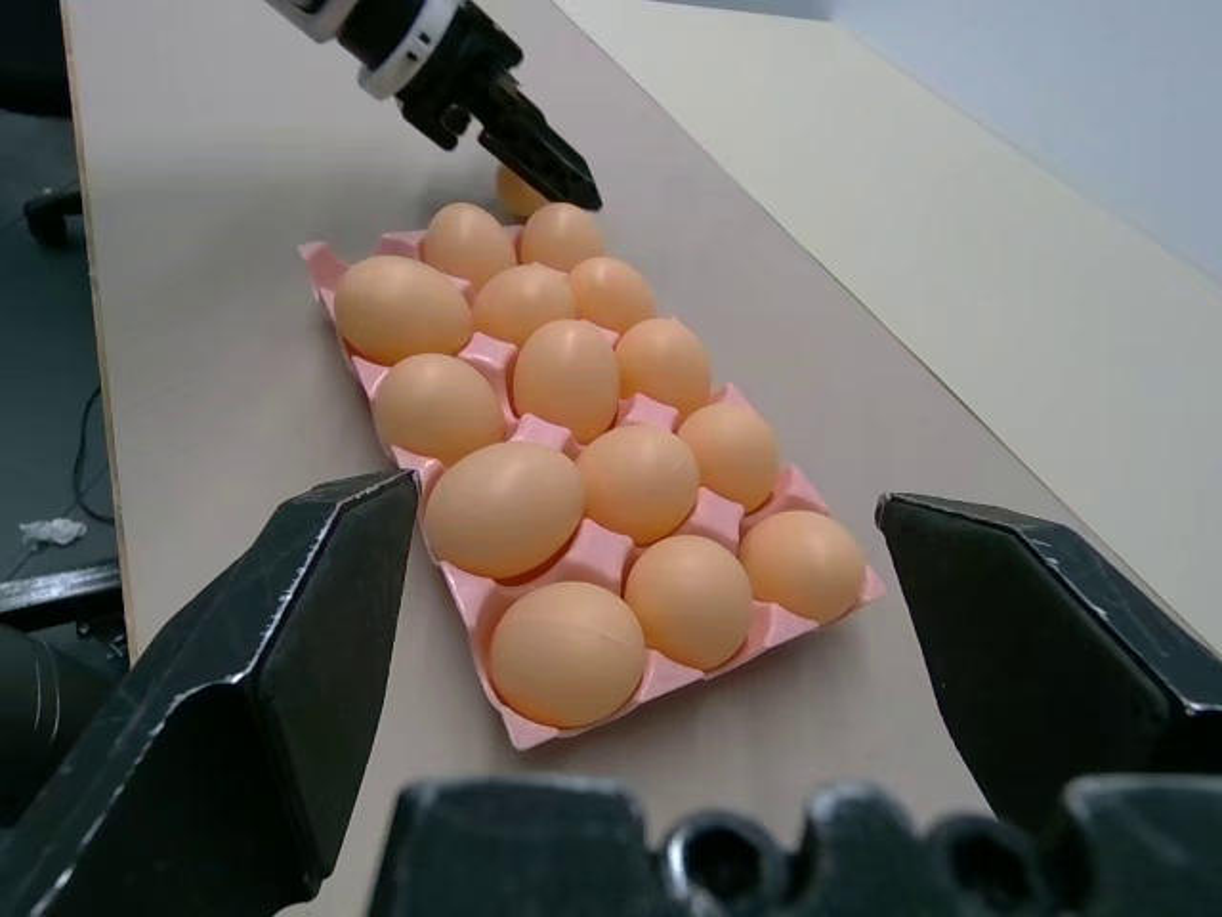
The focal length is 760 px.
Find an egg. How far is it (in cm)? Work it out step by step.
Pixel: (503, 511)
Edges: (439, 480), (569, 536)
Size in pixels = √((569 - 439)² + (536 - 480)²) = 142 px
Real size ≈ 4.2 cm
Depth = focal length · real size / size in pixels = 760 · 4.2 / 142 = 22.5 cm
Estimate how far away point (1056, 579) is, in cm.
6.8
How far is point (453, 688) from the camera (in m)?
0.222
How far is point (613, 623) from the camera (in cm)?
20.1
